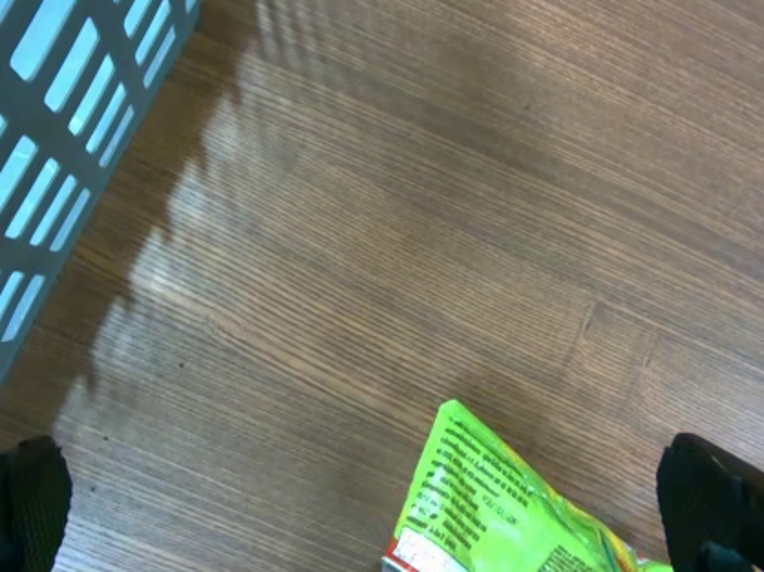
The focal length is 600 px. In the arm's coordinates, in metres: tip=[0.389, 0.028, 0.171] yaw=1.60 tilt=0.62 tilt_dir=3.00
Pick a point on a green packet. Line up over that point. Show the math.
Green packet: pixel (488, 530)
Spot straight below the gripper: (319, 393)
Error right in the picture ~ 0.071 m
Error up in the picture ~ -0.056 m
Picture right, in the arm's axes = (cos(yaw), sin(yaw)) = (cos(1.60), sin(1.60)) = (-0.029, 1.000)
Picture up, in the arm's axes = (-sin(yaw), cos(yaw)) = (-1.000, -0.029)
Move = error right * picture right + error up * picture up = 0.071 * (-0.029, 1.000) + (-0.056) * (-1.000, -0.029) = (0.054, 0.073) m
Target = tip + move = (0.389, 0.028) + (0.054, 0.073) = (0.443, 0.101) m
Distance to move = sqrt(0.054**2 + 0.073**2) = 0.091 m
Lined up already (within 0.02 m)? 0.091 >= 0.02, so no
